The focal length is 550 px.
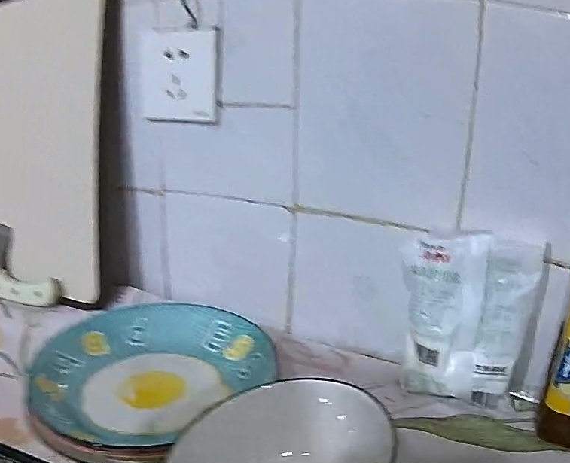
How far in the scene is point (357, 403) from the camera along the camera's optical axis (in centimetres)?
26.2

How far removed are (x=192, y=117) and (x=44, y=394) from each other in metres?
0.291

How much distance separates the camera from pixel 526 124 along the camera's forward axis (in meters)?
0.413

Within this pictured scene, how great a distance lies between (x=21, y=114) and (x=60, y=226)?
0.478ft

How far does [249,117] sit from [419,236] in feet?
0.619

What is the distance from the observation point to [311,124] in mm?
496

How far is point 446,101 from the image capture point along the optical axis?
1.433 ft

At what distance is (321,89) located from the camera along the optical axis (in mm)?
481

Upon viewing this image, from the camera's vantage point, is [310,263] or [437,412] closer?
[437,412]

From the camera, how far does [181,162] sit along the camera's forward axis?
56.8 cm

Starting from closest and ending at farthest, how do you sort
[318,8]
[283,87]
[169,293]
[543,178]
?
1. [543,178]
2. [318,8]
3. [283,87]
4. [169,293]

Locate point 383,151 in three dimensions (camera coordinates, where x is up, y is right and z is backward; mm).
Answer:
(70, 83, -475)

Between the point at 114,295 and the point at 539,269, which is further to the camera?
the point at 114,295

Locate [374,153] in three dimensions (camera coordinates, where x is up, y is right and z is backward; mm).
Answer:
(68, 76, -480)

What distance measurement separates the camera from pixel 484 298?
0.436m

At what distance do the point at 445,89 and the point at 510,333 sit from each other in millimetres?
205

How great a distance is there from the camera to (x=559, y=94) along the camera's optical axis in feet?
1.291

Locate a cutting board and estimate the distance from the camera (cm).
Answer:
(35, 141), 59.6 cm

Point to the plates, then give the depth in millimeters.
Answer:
(150, 379), 443 millimeters
